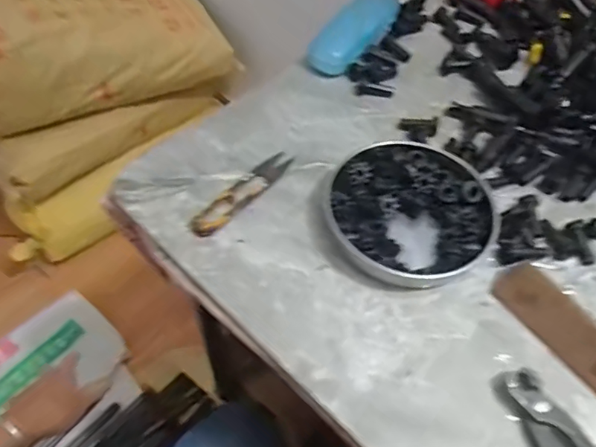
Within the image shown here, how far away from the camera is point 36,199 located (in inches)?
45.70

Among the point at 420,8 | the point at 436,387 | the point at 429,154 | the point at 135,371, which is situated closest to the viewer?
the point at 436,387

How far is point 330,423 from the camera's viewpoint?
13.96 inches

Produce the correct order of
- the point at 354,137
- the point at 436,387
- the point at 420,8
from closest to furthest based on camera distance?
the point at 436,387 < the point at 354,137 < the point at 420,8

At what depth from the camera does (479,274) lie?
1.372 ft

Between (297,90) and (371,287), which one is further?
(297,90)

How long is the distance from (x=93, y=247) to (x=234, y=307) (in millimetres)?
1023

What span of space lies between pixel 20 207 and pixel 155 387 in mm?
531

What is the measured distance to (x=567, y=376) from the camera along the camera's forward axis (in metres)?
0.361

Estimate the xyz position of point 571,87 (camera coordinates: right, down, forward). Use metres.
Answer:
(0.292, -0.146, 0.543)

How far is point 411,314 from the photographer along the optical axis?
1.284 feet

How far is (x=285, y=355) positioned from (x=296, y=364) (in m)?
0.011

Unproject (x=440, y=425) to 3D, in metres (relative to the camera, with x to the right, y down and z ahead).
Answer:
(0.098, 0.139, 0.344)

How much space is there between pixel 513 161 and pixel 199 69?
3.079 feet

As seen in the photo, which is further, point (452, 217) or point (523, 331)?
point (452, 217)

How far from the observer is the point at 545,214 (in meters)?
0.451

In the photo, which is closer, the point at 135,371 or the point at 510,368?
the point at 510,368

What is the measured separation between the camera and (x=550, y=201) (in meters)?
0.461

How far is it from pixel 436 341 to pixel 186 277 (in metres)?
0.205

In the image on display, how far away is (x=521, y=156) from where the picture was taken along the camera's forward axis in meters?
0.479

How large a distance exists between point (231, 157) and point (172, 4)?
821 millimetres

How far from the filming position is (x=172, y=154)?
470 millimetres

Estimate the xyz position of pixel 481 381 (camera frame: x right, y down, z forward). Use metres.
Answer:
(0.131, 0.113, 0.358)
